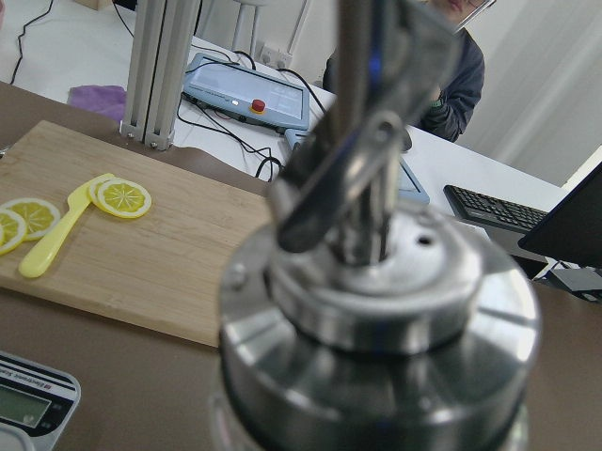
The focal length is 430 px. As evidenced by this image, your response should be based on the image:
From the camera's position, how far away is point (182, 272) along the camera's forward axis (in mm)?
460

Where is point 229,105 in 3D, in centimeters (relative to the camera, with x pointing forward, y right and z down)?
(94.6, -15.7, -25.8)

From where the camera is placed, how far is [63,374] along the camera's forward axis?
13.38 inches

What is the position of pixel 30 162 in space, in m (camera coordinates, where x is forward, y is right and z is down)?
(0.494, -0.309, -0.071)

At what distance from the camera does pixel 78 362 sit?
0.371 meters

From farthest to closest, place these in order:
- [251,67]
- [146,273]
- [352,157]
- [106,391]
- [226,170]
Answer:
[251,67]
[226,170]
[146,273]
[106,391]
[352,157]

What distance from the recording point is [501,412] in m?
0.122

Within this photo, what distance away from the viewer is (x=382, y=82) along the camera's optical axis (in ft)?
0.349

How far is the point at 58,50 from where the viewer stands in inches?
36.20

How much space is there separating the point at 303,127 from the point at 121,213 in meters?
0.586

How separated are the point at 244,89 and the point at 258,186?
0.478 m

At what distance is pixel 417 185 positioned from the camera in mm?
976

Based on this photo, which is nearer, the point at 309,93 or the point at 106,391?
the point at 106,391

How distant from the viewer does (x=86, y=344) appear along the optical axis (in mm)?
385

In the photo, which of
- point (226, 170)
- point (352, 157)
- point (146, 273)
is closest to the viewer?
point (352, 157)

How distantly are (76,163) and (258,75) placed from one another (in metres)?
0.685

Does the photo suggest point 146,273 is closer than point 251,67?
Yes

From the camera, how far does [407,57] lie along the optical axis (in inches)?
4.15

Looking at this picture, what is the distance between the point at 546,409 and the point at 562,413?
2.4 cm

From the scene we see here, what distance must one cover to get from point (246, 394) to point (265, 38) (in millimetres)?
2499

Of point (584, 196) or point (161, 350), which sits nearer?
point (161, 350)

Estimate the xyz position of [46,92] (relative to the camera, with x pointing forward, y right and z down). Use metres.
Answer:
(0.799, -0.471, -0.243)

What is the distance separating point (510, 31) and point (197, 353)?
2456 mm
